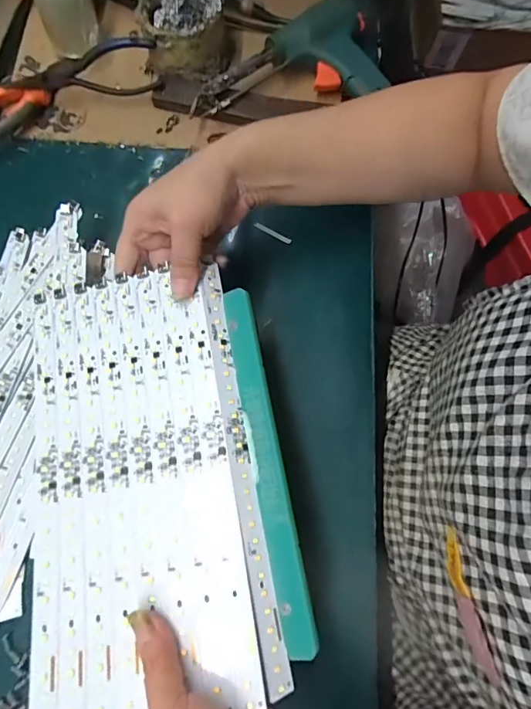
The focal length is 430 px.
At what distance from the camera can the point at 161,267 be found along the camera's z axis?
324 mm

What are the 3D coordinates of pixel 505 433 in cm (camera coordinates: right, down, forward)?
(11.7, 3.8, 21.2)

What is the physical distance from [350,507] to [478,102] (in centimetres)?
33.0

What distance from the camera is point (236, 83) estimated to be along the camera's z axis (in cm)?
41.2

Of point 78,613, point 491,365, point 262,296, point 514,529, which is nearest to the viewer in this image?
point 514,529

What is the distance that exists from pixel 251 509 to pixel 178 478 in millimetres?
52

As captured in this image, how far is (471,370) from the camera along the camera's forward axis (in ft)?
0.816

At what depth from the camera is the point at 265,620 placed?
10.58 inches

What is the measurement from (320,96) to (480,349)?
12.83 inches

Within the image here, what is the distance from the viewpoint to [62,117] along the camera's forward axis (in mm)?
431

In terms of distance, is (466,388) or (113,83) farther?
(113,83)

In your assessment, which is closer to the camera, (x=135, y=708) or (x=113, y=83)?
(x=135, y=708)

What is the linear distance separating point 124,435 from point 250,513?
10.1cm

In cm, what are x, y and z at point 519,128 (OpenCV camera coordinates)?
(16.1, -14.4, 26.6)

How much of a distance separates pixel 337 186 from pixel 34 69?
0.369 meters

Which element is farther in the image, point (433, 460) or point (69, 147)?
point (69, 147)

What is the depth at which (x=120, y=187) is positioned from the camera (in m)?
0.418

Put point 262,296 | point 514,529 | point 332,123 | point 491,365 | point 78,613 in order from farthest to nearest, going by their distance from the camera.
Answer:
point 262,296, point 332,123, point 78,613, point 491,365, point 514,529

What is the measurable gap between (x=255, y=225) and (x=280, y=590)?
30.4 centimetres

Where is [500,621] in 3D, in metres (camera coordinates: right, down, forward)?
(0.114, 0.129, 0.217)

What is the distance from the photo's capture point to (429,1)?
0.972 meters

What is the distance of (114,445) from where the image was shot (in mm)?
300

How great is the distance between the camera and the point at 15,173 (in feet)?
1.380
